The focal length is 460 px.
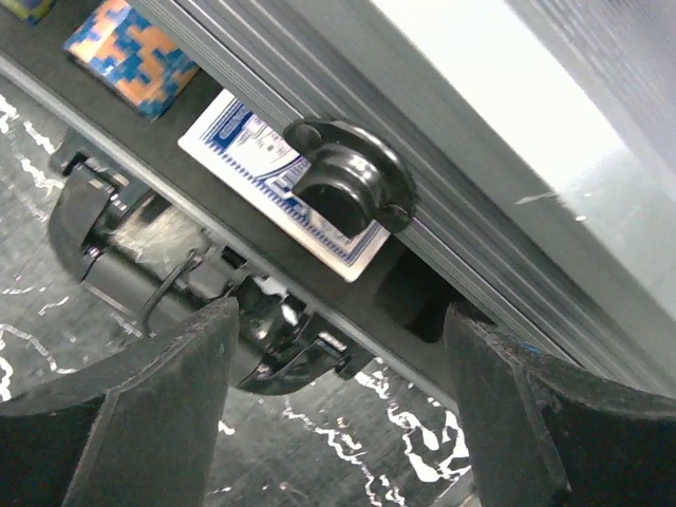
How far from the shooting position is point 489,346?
104 millimetres

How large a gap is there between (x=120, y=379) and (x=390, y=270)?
0.459 ft

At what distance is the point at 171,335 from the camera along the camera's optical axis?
111 millimetres

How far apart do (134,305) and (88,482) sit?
15.6 centimetres

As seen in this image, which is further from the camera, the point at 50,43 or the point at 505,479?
the point at 50,43

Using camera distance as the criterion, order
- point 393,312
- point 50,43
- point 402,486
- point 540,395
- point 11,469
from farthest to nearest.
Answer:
point 402,486
point 393,312
point 50,43
point 540,395
point 11,469

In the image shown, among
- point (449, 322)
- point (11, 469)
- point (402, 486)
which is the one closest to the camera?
point (11, 469)

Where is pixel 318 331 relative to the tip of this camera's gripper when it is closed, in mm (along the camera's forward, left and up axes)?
(57, 9, -16)

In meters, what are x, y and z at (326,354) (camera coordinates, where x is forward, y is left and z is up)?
(0.213, 0.005, -0.047)

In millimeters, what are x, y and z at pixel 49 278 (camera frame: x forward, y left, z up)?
(217, 137, -12)

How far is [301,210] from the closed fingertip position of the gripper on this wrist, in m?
0.055

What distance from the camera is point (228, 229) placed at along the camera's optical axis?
18.8cm

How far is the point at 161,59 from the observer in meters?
0.164

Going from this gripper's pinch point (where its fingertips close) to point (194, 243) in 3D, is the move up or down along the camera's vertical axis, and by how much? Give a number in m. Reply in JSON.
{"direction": "up", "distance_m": 0.024}

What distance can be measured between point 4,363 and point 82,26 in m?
0.156

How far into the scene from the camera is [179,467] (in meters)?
0.101

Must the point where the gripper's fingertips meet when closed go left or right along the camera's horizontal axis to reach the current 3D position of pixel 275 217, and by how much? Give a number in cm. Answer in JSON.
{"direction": "left", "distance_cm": 2.6}

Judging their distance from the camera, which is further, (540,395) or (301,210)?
(301,210)

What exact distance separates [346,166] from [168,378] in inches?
2.27

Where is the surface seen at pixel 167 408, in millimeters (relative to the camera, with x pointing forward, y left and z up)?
(95, 35, -32)

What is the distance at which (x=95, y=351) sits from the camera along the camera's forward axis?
224 millimetres

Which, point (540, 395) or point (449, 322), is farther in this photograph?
point (449, 322)

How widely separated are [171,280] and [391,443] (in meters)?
0.161

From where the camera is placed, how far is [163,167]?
0.581ft

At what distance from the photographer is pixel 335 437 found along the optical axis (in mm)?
262

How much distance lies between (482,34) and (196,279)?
170 millimetres

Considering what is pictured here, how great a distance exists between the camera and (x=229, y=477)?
0.246m
